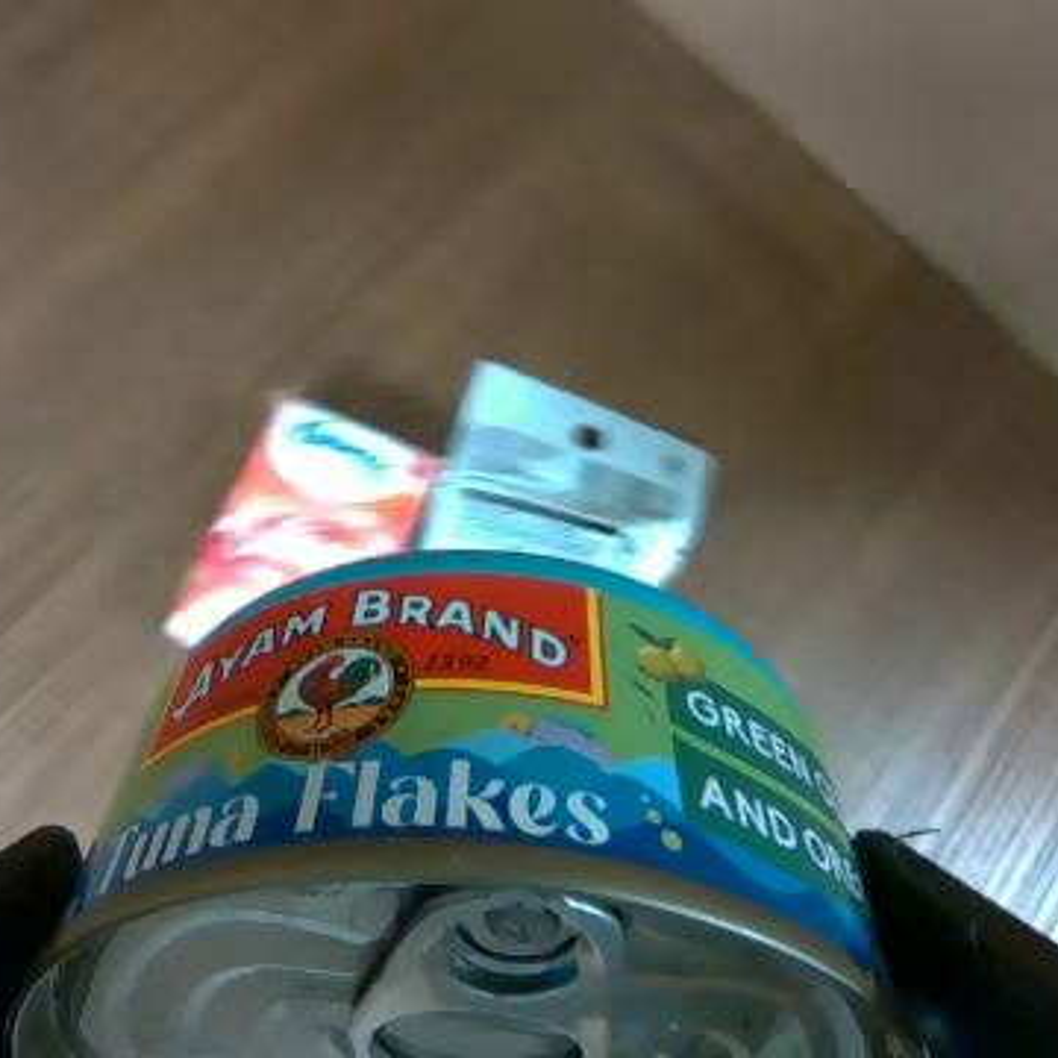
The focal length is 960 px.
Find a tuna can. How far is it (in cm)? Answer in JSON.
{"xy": [474, 841], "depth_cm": 6.6}
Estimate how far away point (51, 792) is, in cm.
26.7
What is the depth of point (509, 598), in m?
0.09
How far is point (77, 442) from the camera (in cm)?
28.6
